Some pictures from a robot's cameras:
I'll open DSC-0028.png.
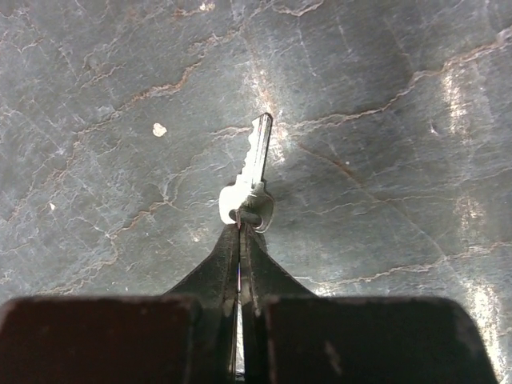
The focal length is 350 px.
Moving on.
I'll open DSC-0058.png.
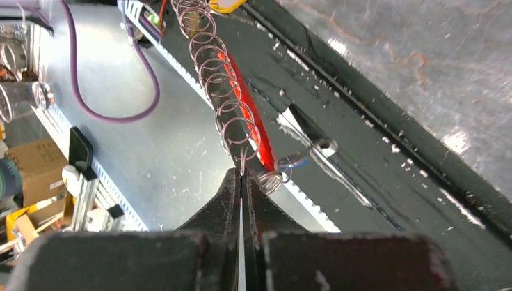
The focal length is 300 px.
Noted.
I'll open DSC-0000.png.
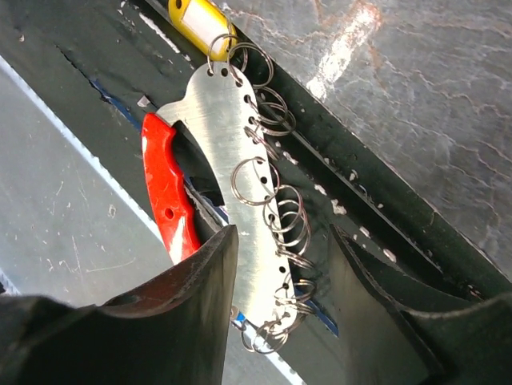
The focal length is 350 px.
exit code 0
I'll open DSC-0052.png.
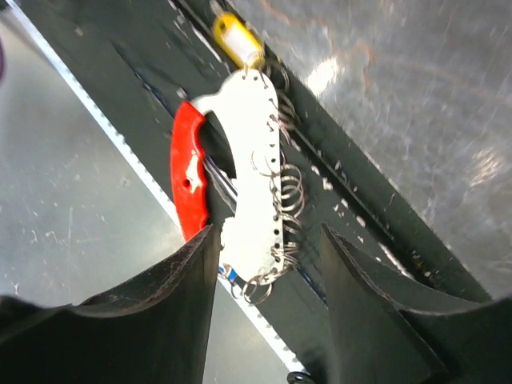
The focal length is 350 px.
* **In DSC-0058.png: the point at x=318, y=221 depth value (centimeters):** 35.7
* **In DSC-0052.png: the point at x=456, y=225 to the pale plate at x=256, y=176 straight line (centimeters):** 12.8
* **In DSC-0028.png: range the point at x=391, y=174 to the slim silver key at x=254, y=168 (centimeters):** 5.3
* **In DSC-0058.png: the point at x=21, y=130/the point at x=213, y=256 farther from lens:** point at x=21, y=130
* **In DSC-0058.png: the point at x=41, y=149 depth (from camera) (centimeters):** 253.6
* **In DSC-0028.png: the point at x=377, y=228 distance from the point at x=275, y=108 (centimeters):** 6.2
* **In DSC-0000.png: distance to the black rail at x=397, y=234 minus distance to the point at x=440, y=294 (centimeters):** 8.7
